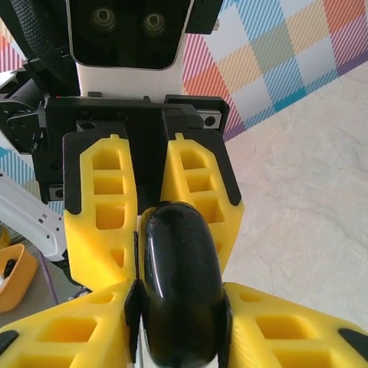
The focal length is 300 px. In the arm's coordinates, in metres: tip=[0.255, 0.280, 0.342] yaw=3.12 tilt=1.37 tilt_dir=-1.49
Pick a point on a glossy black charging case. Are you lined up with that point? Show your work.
Glossy black charging case: at (178, 257)
Going straight down, the gripper lands at: (175, 298)
Gap right in the image ≈ 0.011 m
Gap up in the image ≈ -0.003 m
Image right, in the arm's axes = (cos(yaw), sin(yaw)) = (cos(3.12), sin(3.12)) = (-1.000, 0.022)
Image up, in the arm's axes = (-sin(yaw), cos(yaw)) = (-0.022, -1.000)
Move = gap right × image right + gap up × image up = 0.011 × (-1.000, 0.022) + (-0.003) × (-0.022, -1.000) = (-0.011, 0.003) m
Goal = tip + move = (0.255, 0.280) + (-0.011, 0.003) = (0.244, 0.283) m
Length of the move = √((-0.011)² + 0.003²) = 0.011 m
Lined up (within 0.02 m)? 0.011 < 0.02, so yes
